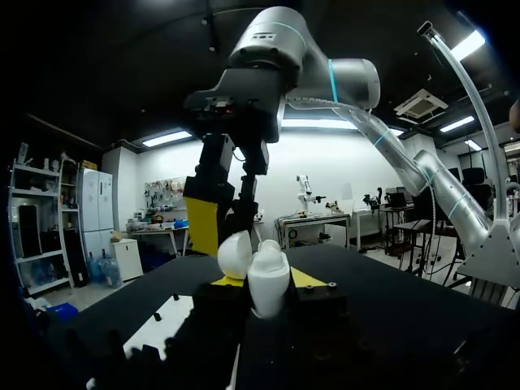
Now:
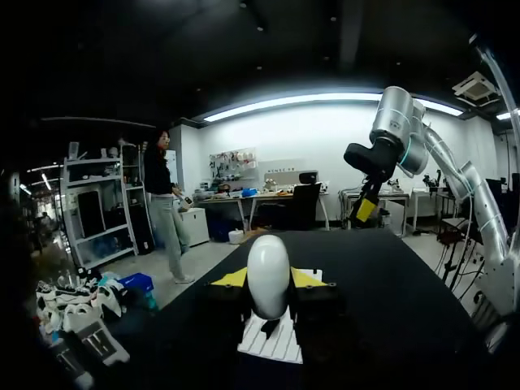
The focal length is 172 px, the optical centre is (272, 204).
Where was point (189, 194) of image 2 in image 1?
[123, 224]
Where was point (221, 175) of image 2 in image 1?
[155, 205]
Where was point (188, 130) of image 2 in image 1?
[127, 154]
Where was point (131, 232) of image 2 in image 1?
[66, 260]
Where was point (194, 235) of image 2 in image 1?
[127, 269]
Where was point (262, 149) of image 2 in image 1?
hidden
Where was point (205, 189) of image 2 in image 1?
[139, 220]
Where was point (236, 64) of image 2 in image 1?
[182, 87]
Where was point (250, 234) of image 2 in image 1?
hidden
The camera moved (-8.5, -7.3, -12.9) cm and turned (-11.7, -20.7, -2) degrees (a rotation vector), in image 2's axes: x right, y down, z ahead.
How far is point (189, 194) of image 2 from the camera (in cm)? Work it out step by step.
In image 1: (123, 224)
Lens distortion: too large to triangulate
Depth ≈ 349.6 cm
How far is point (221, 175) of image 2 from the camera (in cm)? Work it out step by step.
In image 1: (155, 205)
Lens distortion: too large to triangulate
Depth ≈ 374.1 cm
